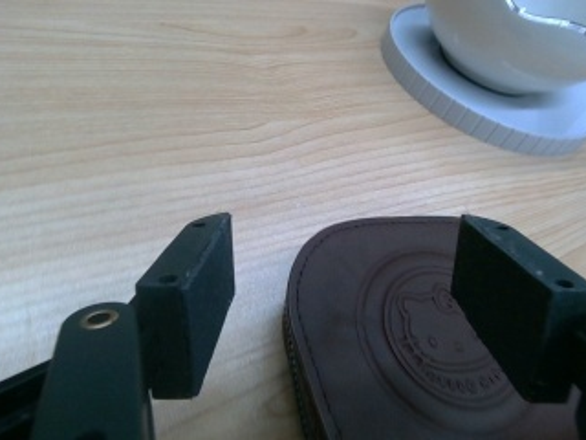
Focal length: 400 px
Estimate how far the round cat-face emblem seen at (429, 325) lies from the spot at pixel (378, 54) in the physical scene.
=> ~221mm
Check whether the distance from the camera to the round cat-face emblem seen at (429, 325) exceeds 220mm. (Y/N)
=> N
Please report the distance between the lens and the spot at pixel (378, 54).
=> ~285mm
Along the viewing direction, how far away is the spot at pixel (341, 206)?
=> ~187mm
